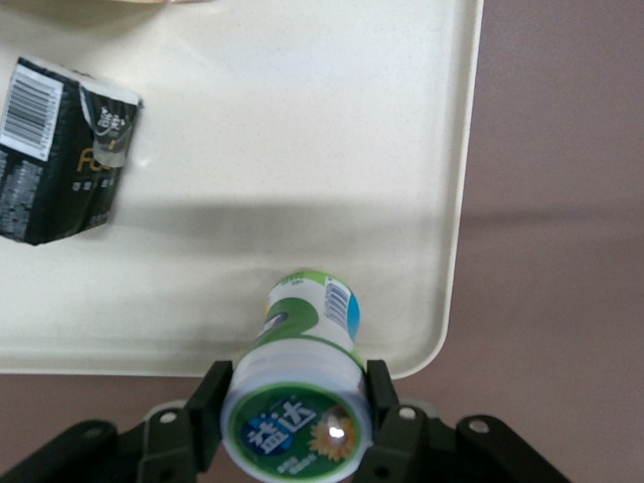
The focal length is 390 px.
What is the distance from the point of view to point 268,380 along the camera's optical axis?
12.8cm

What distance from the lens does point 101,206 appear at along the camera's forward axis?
7.71 inches

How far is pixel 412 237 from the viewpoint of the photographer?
21.9 cm

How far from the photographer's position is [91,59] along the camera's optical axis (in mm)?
195

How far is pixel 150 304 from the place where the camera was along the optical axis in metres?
0.230

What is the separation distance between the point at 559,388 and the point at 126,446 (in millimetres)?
254

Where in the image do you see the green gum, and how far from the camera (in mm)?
(298, 401), 129 mm

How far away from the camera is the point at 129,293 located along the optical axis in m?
0.228

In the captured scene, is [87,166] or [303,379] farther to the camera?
[87,166]

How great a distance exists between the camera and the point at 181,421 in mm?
103

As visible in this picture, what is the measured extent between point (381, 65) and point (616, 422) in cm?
27.2

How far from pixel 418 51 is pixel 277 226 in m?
0.117

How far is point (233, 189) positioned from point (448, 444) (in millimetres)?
162

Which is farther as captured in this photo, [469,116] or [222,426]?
[469,116]

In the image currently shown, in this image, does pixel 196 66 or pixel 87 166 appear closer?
pixel 87 166

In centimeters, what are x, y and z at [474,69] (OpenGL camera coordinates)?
(7.4, 8.7, -19.4)

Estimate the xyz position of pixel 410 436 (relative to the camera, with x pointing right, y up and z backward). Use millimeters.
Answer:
(21, -48, -95)

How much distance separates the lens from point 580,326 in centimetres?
23.6
